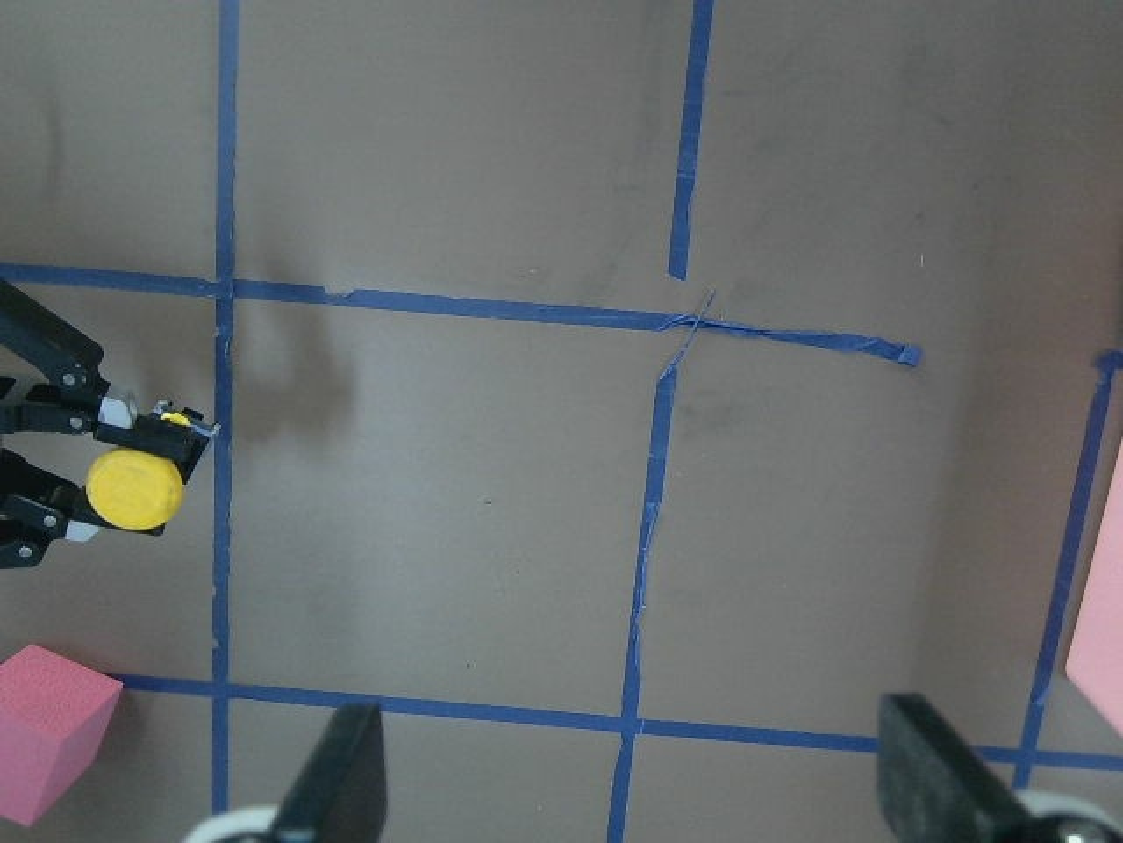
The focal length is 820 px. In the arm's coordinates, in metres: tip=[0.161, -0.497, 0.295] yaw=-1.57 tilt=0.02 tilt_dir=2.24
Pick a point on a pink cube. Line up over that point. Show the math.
Pink cube: pixel (57, 703)
Spot straight below the gripper: (598, 466)
Error right in the image ~ -0.302 m
Error up in the image ~ -0.121 m
Image right, in the arm's axes = (cos(yaw), sin(yaw)) = (cos(-1.57), sin(-1.57)) = (0.001, -1.000)
Image up, in the arm's axes = (-sin(yaw), cos(yaw)) = (1.000, 0.001)
Move = error right * image right + error up * image up = -0.302 * (0.001, -1.000) + (-0.121) * (1.000, 0.001) = (-0.121, 0.302) m
New position = tip + move = (0.161, -0.497) + (-0.121, 0.302) = (0.040, -0.195) m
Length of the move = sqrt((-0.121)**2 + 0.302**2) = 0.325 m
Lined up before the move (within 0.02 m)? 0.325 >= 0.02, so no
